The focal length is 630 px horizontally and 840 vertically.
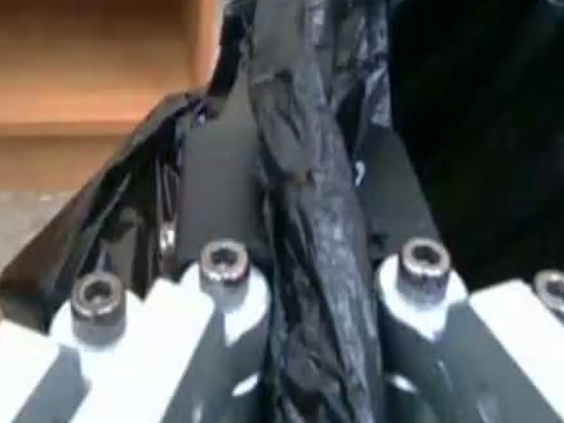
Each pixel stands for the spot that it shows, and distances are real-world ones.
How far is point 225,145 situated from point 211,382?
3.9 centimetres

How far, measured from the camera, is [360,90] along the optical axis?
0.115 meters

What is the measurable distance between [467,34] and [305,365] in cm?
11.6

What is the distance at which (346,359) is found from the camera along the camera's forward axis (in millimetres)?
87

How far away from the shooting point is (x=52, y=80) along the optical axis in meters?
0.640

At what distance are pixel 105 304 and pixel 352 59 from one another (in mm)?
54

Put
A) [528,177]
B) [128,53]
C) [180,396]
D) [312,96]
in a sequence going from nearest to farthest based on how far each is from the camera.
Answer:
[180,396] < [312,96] < [528,177] < [128,53]

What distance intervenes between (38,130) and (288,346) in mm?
566

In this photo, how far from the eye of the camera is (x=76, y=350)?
8.5 centimetres

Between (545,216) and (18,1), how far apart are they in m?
0.701

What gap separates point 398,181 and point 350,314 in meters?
0.029

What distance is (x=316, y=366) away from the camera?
89 mm

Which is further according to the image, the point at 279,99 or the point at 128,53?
the point at 128,53

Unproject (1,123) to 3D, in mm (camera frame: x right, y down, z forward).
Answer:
(-273, -64, 584)

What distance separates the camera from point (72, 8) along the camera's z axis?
0.754 m

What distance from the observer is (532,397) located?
0.075 metres

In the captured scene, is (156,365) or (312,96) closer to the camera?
(156,365)

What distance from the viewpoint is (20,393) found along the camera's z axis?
0.074 meters

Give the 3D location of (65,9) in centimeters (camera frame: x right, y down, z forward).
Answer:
(-27.1, -18.9, 74.7)

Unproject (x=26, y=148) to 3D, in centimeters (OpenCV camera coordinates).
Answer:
(-25.7, -4.7, 60.9)

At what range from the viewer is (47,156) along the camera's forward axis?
61.7cm

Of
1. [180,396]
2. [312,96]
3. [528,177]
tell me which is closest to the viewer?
[180,396]

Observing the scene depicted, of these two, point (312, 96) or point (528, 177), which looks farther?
point (528, 177)
